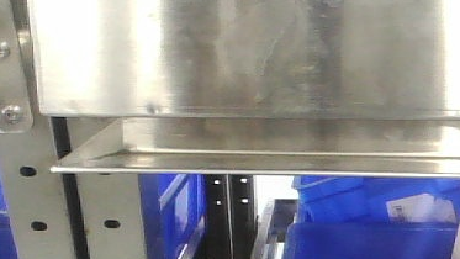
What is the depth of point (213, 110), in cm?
30.5
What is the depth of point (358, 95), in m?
0.299
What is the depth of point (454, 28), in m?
0.287
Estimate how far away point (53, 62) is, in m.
0.304
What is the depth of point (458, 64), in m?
0.292
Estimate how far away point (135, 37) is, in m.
0.298
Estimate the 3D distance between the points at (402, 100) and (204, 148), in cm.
11.6
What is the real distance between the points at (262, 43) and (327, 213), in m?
0.690
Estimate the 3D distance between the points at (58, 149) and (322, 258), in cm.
54.1
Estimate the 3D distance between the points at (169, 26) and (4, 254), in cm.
79.2
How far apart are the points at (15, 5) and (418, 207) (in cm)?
67.9
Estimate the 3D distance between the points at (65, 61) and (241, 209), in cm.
100.2
